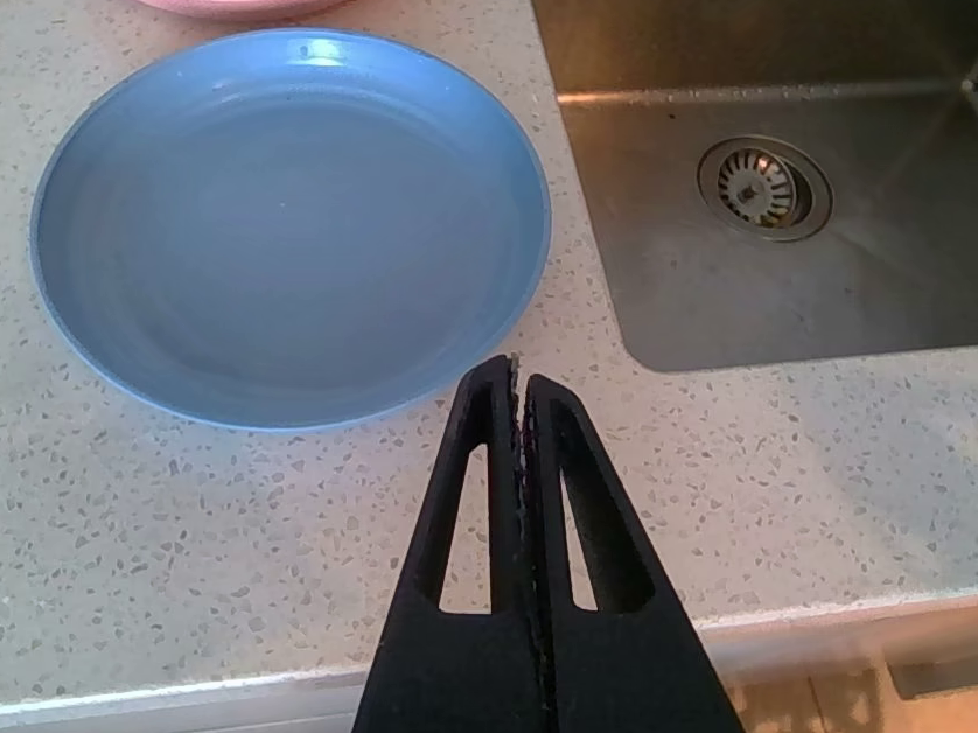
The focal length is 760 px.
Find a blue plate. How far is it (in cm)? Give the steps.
Location: (291, 222)
Edge pixels: (29, 231), (550, 231)
Size in pixels = 550 - 29 = 521 px
Physical size ≈ 19.1 cm
Depth = focal length × physical size / size in pixels = 760 × 19.1 / 521 = 27.9 cm
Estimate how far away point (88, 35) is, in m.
0.344
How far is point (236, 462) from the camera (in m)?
0.262
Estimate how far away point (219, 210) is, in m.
0.308
